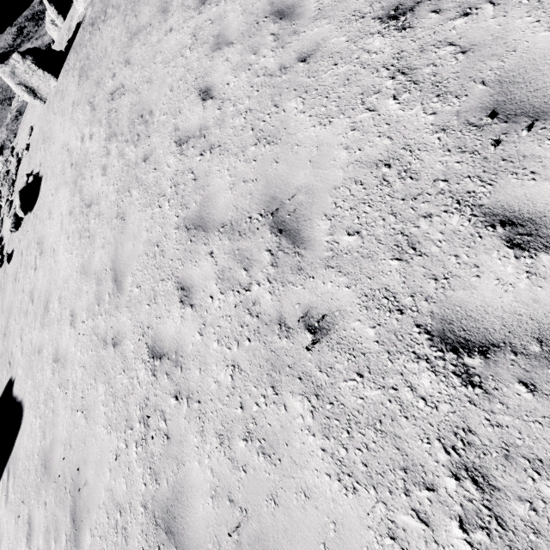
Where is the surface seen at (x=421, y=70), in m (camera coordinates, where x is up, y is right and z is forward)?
(2.39, 1.71, 3.20)

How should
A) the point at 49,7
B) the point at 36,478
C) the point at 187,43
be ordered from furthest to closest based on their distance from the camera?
the point at 49,7
the point at 187,43
the point at 36,478

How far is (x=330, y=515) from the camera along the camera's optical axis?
254 cm

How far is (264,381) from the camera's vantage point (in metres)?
3.25

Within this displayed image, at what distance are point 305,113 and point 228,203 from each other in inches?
68.3

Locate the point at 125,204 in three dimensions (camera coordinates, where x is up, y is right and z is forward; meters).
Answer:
(1.65, -3.53, 6.47)

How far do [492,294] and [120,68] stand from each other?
40.0 ft

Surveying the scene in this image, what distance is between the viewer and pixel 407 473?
7.59 feet

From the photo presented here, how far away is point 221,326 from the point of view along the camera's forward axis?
3.81 metres

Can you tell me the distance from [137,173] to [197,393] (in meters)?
5.32

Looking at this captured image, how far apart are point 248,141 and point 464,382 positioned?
4309 millimetres

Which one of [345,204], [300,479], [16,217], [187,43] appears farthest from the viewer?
[16,217]

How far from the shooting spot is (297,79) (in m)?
4.28

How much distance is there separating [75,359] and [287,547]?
5.68 metres

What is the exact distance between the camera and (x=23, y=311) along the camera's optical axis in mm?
9320

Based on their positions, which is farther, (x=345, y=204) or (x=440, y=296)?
(x=345, y=204)

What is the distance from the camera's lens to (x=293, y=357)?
3.13 metres

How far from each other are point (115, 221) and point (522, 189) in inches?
287

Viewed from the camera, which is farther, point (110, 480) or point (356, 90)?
point (110, 480)

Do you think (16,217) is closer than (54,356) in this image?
No

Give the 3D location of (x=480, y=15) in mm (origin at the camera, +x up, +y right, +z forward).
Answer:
(2832, 2242, 2996)

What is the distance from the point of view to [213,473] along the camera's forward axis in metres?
3.30

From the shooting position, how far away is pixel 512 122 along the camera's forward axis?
2.57 metres
